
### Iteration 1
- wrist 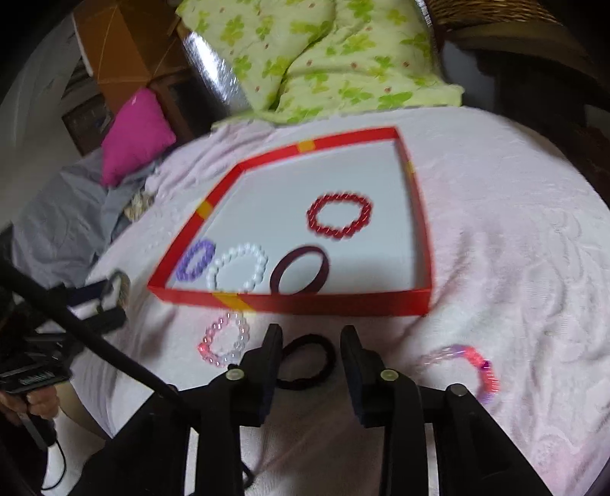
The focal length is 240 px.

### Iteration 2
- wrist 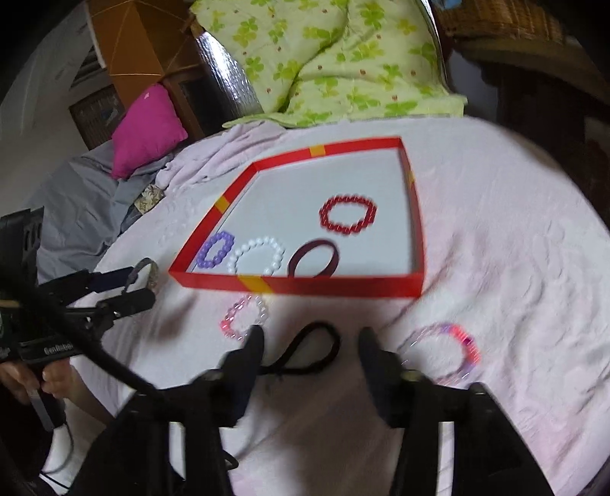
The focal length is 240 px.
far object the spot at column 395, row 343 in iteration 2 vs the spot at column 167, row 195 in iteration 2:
The spot at column 167, row 195 in iteration 2
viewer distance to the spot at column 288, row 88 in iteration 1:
25.9 inches
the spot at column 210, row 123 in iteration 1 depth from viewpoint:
35.3 inches
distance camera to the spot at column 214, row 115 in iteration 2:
35.1 inches
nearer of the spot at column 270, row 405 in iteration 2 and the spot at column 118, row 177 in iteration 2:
The spot at column 270, row 405 in iteration 2
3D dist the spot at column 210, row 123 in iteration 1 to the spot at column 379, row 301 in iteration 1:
46.1 inches
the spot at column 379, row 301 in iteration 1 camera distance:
5.1 inches
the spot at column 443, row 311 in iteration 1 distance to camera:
5.0 inches
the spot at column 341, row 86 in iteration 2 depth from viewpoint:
23.5 inches
